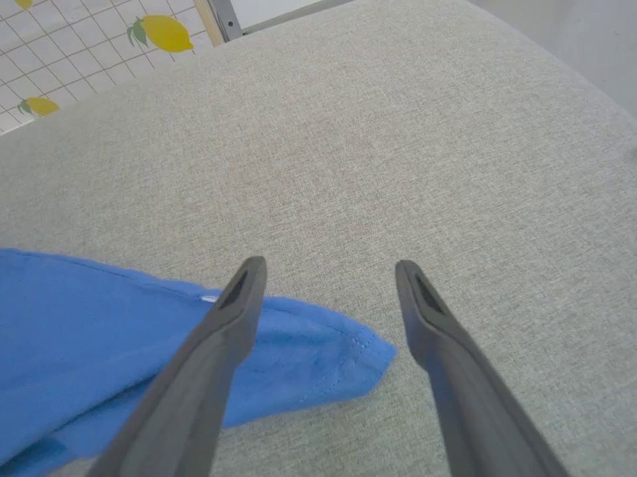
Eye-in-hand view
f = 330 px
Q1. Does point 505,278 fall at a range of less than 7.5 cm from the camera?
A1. No.

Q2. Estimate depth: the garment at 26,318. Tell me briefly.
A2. 17.5 cm from the camera.

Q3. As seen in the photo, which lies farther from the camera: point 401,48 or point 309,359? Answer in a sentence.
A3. The farther one is point 401,48.

